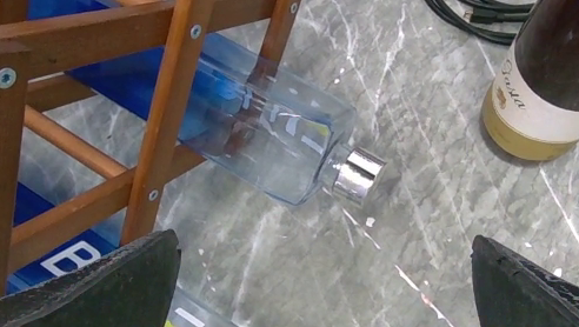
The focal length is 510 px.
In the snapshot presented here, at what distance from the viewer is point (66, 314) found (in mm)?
93

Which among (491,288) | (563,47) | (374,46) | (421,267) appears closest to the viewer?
(491,288)

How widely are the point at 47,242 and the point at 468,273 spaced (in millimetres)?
270

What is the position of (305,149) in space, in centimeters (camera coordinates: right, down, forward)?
(1.0, -0.8, 30.3)

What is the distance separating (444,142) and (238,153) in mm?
172

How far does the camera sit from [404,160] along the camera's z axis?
39.2cm

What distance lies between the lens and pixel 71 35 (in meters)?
0.211

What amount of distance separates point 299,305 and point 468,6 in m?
0.289

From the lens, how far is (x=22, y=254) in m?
0.251

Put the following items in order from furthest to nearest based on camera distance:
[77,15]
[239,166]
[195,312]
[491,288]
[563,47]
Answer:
[239,166] > [195,312] > [563,47] > [77,15] > [491,288]

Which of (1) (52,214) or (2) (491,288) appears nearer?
(2) (491,288)

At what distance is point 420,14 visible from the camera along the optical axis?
1.430 feet

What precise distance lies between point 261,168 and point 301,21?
0.185 metres

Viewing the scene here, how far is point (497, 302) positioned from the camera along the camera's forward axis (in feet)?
0.391

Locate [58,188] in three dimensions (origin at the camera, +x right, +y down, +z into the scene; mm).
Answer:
(-179, 20, 416)

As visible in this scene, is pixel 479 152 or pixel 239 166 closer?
pixel 239 166

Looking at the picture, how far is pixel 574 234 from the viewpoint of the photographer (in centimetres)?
35.7

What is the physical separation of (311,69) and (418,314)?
0.214 meters

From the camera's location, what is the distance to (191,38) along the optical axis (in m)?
0.267

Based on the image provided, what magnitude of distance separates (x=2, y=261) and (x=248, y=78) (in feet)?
0.529

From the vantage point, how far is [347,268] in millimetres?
369

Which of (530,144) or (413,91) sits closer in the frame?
(530,144)

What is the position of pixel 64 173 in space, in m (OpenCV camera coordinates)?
(-0.176, 0.008, 0.420)
